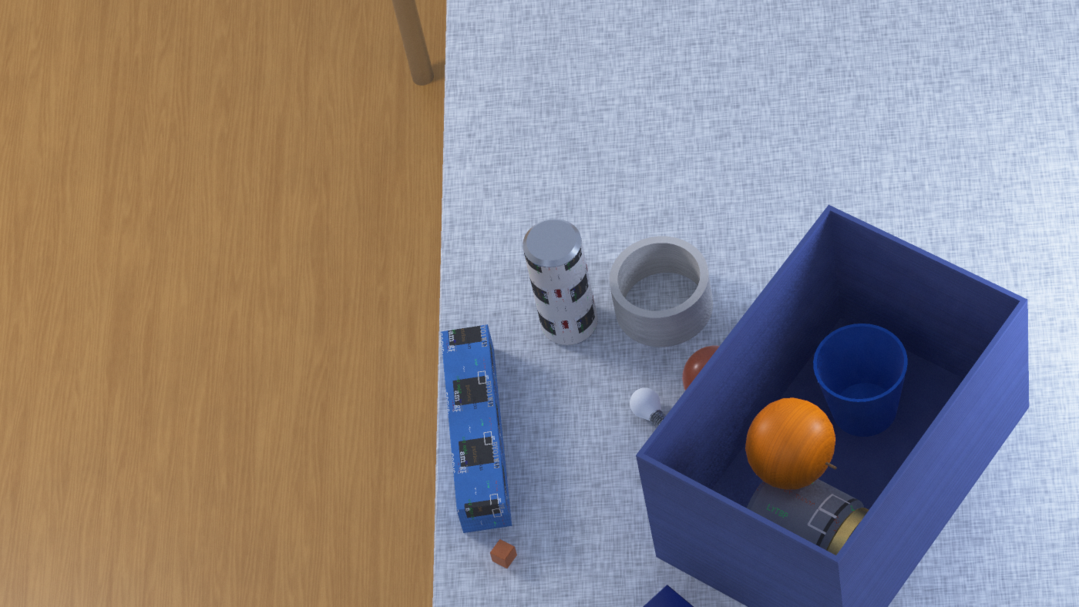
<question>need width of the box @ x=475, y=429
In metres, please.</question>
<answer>0.05 m.</answer>
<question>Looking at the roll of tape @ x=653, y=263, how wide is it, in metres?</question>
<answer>0.09 m.</answer>
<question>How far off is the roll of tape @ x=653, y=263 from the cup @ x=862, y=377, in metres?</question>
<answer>0.23 m.</answer>
